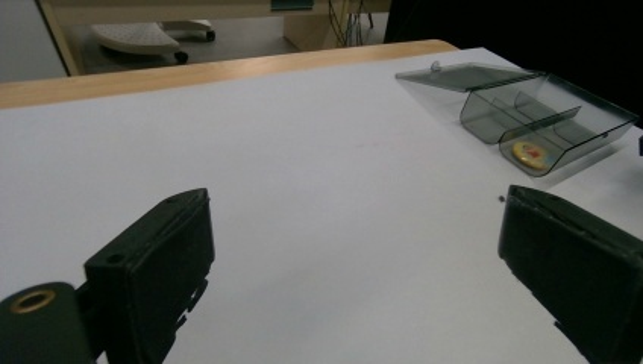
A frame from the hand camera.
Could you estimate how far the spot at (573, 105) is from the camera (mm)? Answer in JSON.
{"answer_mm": 450}
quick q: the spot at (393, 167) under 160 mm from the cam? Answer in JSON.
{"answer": false}
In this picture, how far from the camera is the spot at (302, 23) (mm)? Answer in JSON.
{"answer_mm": 1879}
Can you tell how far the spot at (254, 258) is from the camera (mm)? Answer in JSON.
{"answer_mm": 235}
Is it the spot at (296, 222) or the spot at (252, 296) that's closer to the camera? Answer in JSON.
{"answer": "spot at (252, 296)"}
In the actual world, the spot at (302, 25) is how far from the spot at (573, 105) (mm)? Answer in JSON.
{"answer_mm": 1705}
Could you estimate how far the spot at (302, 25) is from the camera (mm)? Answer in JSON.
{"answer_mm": 1885}
